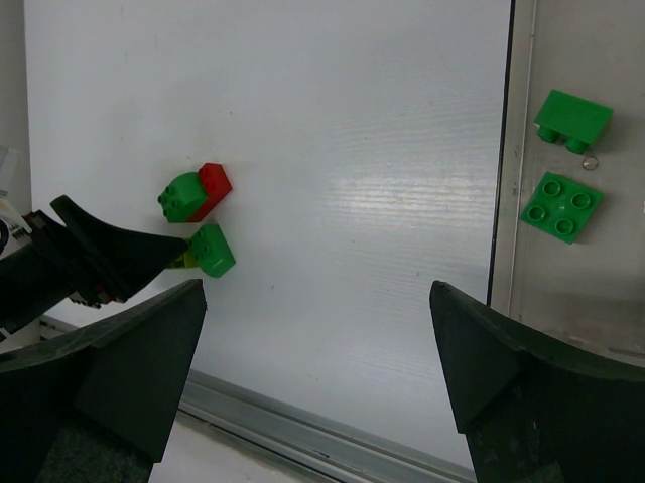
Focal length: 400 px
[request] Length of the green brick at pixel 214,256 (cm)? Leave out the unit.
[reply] 5.0
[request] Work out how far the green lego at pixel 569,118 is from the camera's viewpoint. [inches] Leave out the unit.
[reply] 8.1
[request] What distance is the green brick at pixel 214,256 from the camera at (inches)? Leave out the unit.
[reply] 15.4
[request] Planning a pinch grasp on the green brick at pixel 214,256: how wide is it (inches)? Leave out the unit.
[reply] 1.4
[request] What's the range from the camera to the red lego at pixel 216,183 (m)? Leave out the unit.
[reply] 0.385
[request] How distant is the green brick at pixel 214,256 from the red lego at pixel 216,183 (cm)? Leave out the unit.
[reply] 7.1
